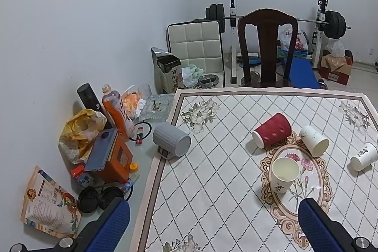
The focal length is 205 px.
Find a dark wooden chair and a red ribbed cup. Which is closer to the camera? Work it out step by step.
Dark wooden chair: pixel (267, 46), depth ≈ 126.7 cm
Red ribbed cup: pixel (273, 131), depth ≈ 60.4 cm
Depths: 60.4 < 126.7
Closer: red ribbed cup
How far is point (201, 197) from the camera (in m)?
0.550
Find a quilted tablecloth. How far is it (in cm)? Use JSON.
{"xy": [211, 213], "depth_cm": 51.8}
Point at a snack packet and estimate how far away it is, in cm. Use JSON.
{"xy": [49, 203], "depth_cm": 41.1}
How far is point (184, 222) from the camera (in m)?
0.506
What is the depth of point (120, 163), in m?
0.578
